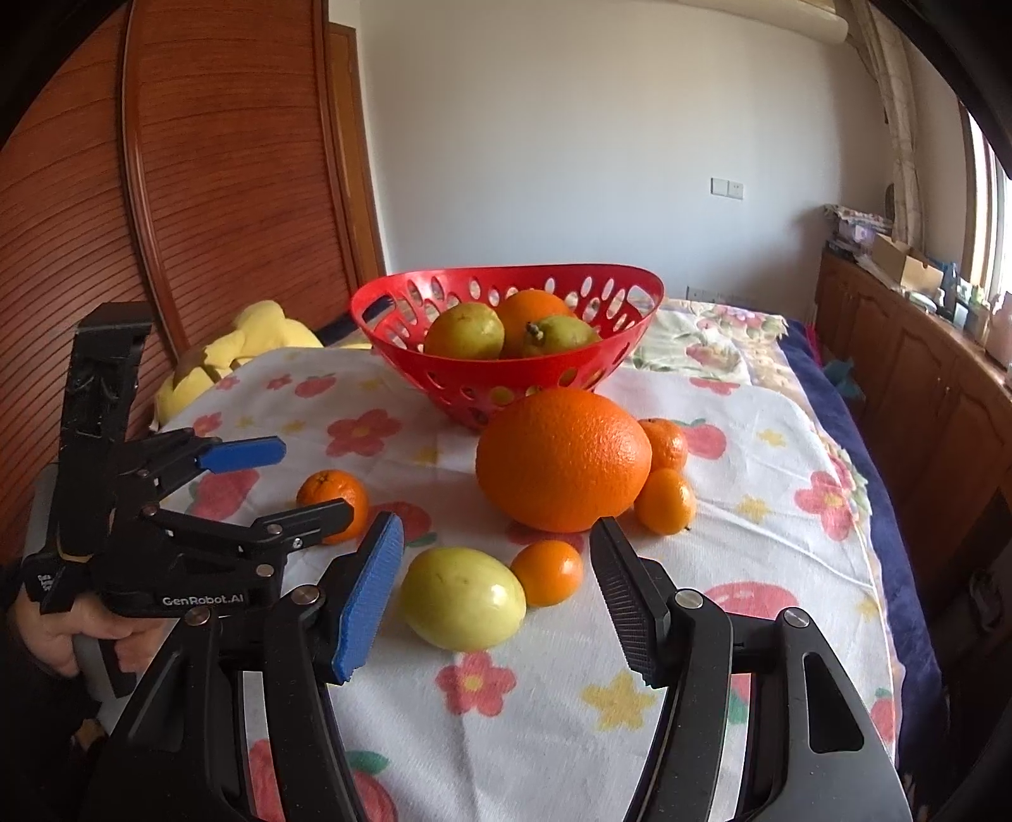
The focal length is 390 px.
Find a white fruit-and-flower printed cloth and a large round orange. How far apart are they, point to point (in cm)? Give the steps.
White fruit-and-flower printed cloth: at (539, 726), depth: about 12.7 cm
Large round orange: at (560, 460), depth: about 18.0 cm
Gap across the image: about 11.2 cm
Depth gap = 18.0 - 12.7 = 5.3 cm
Total distance = sqrt(gap across the image^2 + depth gap^2) = sqrt(11.2^2 + 5.3^2) = 12.4 cm
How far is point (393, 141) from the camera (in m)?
1.742
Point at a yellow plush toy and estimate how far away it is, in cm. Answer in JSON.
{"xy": [261, 326], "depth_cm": 65.0}
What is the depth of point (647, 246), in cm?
172.0
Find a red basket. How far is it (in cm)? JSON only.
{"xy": [468, 389], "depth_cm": 23.7}
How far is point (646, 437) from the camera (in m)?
0.201
